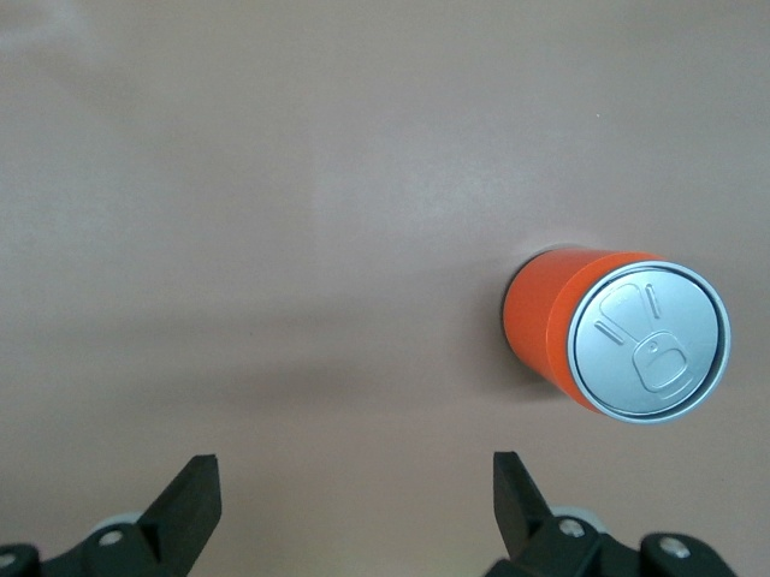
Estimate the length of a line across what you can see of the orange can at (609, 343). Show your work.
Actual size ≈ 16.8 cm
Opposite edges: (584, 405), (648, 253)
Size in pixels = √((648 - 584)² + (405 - 253)²) = 165 px
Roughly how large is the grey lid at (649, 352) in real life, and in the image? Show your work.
Actual size ≈ 16.6 cm
Opposite edges: (649, 261), (649, 422)
Size in pixels = 422 - 261 = 161 px
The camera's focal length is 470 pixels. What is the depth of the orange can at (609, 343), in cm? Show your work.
Distance from the camera = focal length × actual size / size in pixels = 470 × 16.8 / 165 = 47.9 cm
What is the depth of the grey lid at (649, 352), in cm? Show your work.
Distance from the camera = focal length × actual size / size in pixels = 470 × 16.6 / 161 = 48.5 cm
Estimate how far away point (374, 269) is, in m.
0.647
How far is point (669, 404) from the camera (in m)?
0.474
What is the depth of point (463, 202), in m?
0.640
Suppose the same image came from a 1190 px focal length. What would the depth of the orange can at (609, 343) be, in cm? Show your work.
Distance from the camera = focal length × actual size / size in pixels = 1190 × 16.8 / 165 = 121.2 cm
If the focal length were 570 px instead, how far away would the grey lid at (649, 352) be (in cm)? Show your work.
Distance from the camera = focal length × actual size / size in pixels = 570 × 16.6 / 161 = 58.8 cm
